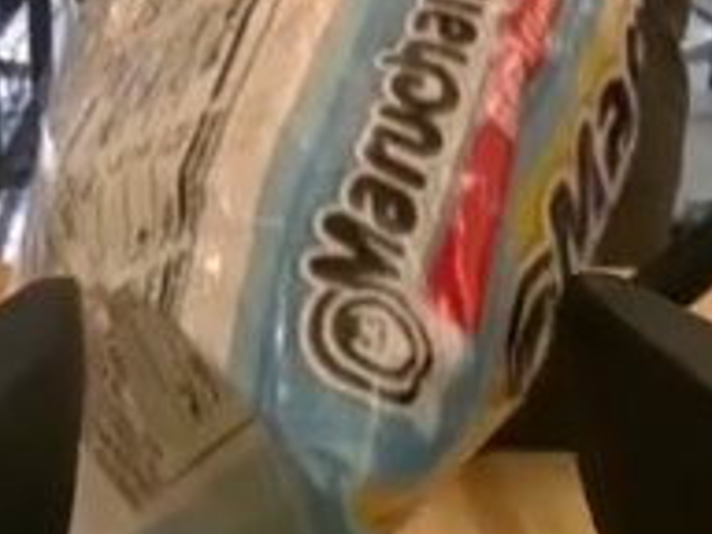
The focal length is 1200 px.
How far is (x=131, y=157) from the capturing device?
4.58 inches

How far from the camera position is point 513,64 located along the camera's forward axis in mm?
113

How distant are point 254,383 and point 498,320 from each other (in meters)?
0.023

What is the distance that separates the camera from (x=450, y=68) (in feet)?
0.365

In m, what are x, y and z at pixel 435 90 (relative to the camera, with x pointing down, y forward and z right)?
(-0.016, 0.111, 0.007)

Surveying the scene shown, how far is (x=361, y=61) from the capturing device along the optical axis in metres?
0.111

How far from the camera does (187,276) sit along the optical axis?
10.7 cm

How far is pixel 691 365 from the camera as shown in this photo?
0.291 ft

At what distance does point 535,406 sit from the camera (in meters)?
0.576

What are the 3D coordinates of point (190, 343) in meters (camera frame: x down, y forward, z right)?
(0.006, 0.105, -0.015)

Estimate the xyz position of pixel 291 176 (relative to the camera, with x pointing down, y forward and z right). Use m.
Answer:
(-0.008, 0.108, -0.006)

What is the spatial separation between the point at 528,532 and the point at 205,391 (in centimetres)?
44.2

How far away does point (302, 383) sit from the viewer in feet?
0.341

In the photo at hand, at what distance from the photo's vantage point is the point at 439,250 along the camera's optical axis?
0.108 metres

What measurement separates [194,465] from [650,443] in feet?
0.128

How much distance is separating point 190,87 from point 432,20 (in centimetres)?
2.5

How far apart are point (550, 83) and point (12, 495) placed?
6.3cm
